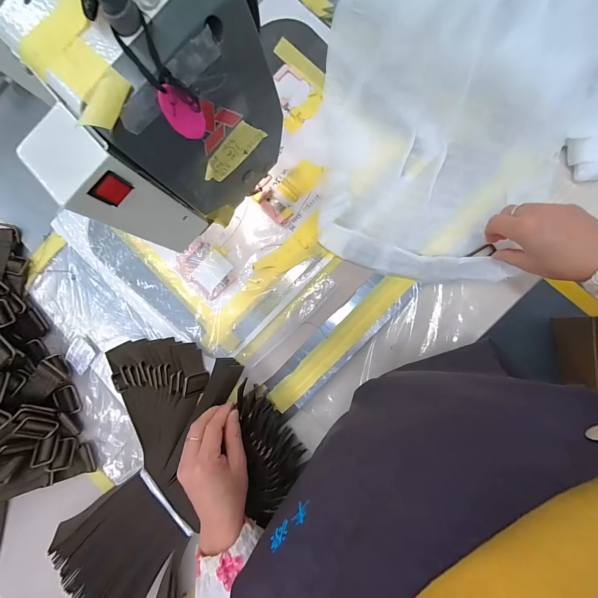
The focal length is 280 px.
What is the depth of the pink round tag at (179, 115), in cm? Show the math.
Edges: (157, 90), (204, 136)
Real size ~ 3.9 cm
Size in the image = sqrt((204 - 157)**2 + (136 - 90)**2) = 66 px
Distance from the camera = focal length * real size / size in the image = 280 * 3.9 / 66 = 16.5 cm
